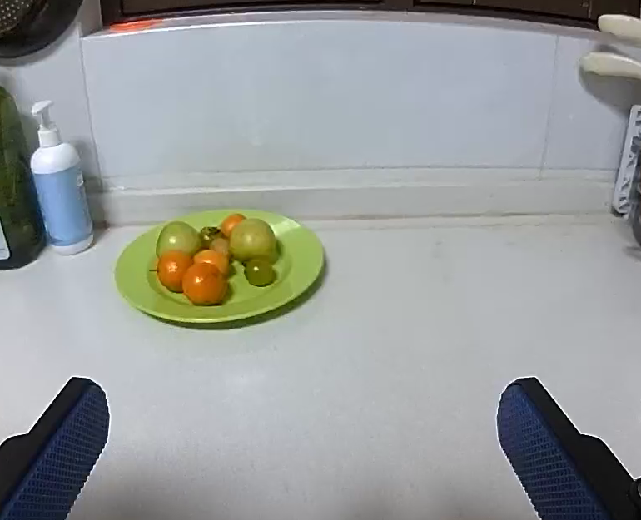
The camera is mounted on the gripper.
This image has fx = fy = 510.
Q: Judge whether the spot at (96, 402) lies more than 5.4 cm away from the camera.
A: Yes.
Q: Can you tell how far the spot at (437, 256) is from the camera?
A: Around 57.6 cm.
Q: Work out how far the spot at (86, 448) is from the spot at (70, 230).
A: Around 52.6 cm.
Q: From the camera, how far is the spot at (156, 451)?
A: Around 34.2 cm.
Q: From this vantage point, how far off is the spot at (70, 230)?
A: Around 56.1 cm.
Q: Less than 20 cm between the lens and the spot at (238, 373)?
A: No.
